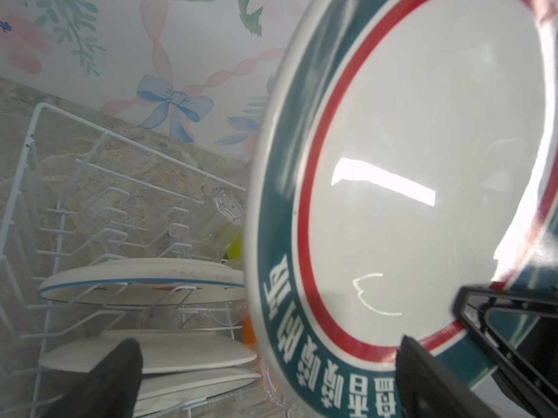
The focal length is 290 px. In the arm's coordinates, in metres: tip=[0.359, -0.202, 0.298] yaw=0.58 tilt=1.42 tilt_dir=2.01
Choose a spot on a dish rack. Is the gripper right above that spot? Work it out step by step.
Dish rack: pixel (102, 196)
Going straight down, the gripper lands at: (267, 354)
Gap right in the image ~ -0.054 m
Gap up in the image ~ 0.267 m
Image right, in the arm's axes = (cos(yaw), sin(yaw)) = (cos(0.58), sin(0.58)) = (0.836, 0.548)
Image up, in the arm's axes = (-sin(yaw), cos(yaw)) = (-0.548, 0.836)
Move = gap right * image right + gap up * image up = -0.054 * (0.836, 0.548) + 0.267 * (-0.548, 0.836) = (-0.191, 0.194) m
Target = tip + move = (0.359, -0.202) + (-0.191, 0.194) = (0.168, -0.008) m
Distance to move = sqrt((-0.191)**2 + 0.194**2) = 0.272 m
Lined up (within 0.02 m)? 0.272 >= 0.02, so no
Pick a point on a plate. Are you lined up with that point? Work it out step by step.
Plate: pixel (442, 125)
Going straight down, the gripper lands at: (267, 354)
Gap right in the image ~ 0.023 m
Gap up in the image ~ 0.070 m
Image right, in the arm's axes = (cos(yaw), sin(yaw)) = (cos(0.58), sin(0.58)) = (0.836, 0.548)
Image up, in the arm's axes = (-sin(yaw), cos(yaw)) = (-0.548, 0.836)
Move = gap right * image right + gap up * image up = 0.023 * (0.836, 0.548) + 0.070 * (-0.548, 0.836) = (-0.019, 0.071) m
Target = tip + move = (0.359, -0.202) + (-0.019, 0.071) = (0.340, -0.131) m
Distance to move = sqrt((-0.019)**2 + 0.071**2) = 0.073 m
Lined up (within 0.02 m)? 0.073 >= 0.02, so no
